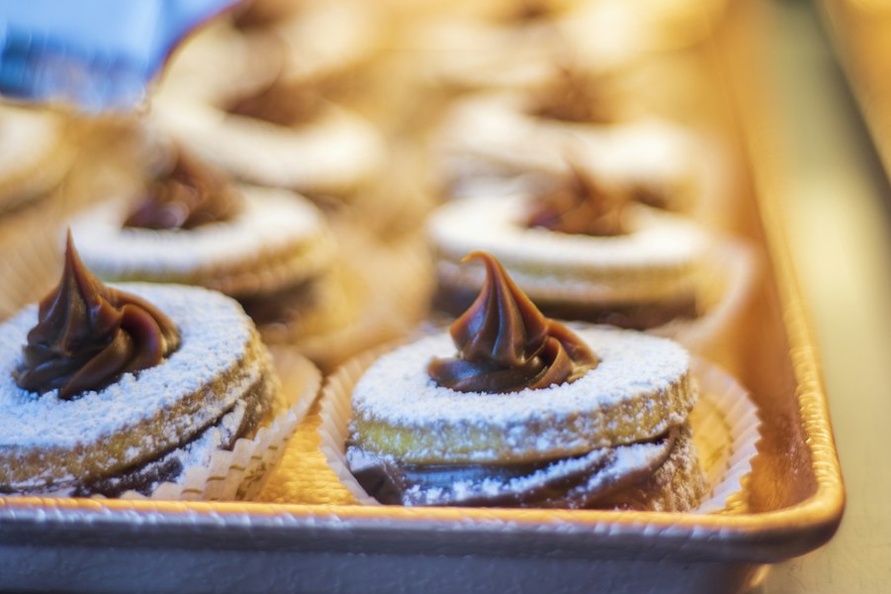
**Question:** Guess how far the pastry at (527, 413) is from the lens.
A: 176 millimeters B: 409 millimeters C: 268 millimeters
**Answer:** B

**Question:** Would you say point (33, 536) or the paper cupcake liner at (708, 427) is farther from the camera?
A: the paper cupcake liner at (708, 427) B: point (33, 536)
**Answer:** A

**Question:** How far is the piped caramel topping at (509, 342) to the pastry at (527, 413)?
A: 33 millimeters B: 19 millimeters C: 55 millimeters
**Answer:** B

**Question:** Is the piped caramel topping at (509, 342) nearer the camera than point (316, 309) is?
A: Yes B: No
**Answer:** A

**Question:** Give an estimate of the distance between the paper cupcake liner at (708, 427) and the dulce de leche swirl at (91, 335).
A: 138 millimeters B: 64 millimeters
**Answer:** A

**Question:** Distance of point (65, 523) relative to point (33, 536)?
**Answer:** 7 millimeters

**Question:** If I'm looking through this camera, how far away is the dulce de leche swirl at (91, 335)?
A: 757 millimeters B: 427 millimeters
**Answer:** B

